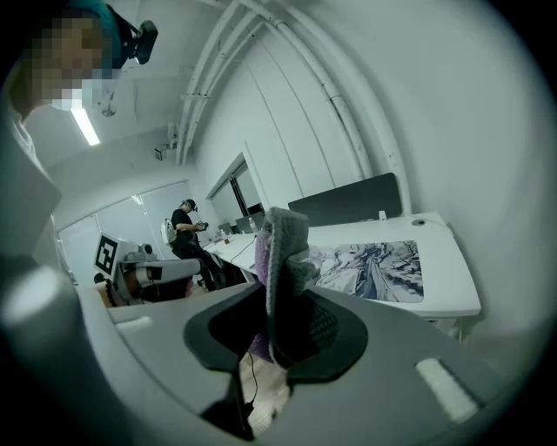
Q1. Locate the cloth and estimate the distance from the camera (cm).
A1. (285, 260), 7.4 cm

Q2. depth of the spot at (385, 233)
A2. around 52.6 cm

